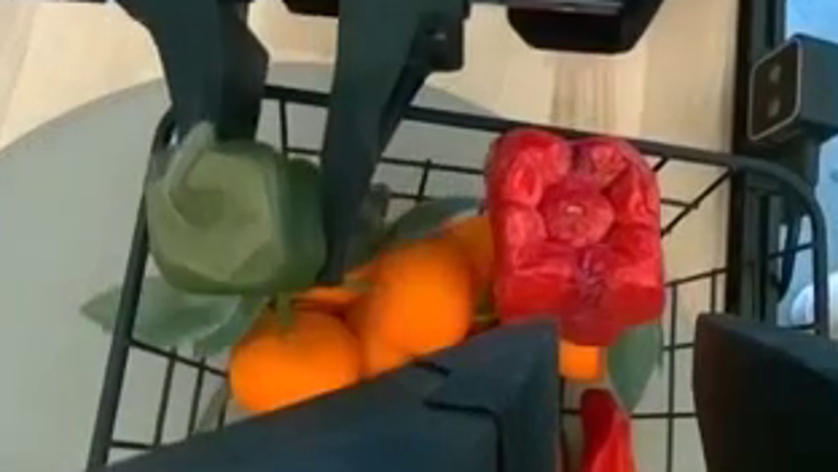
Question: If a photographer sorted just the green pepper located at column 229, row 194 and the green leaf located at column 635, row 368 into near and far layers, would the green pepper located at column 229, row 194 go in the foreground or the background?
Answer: The foreground.

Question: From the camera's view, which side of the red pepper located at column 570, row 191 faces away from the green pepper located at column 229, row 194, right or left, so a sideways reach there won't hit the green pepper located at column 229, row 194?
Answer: Right.

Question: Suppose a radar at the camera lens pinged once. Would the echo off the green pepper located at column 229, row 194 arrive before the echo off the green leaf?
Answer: Yes.

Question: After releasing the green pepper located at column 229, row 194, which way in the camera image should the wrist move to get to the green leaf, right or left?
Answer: Right.

